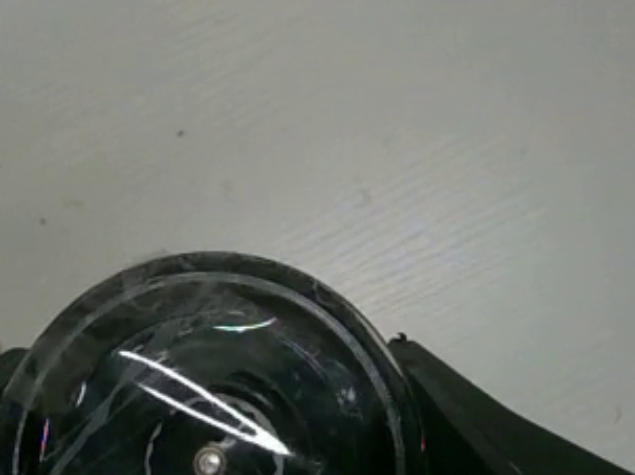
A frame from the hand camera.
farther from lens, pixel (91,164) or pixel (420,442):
Pixel (91,164)
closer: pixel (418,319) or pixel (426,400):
Pixel (426,400)
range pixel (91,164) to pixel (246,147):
6cm
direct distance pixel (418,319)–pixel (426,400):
18cm
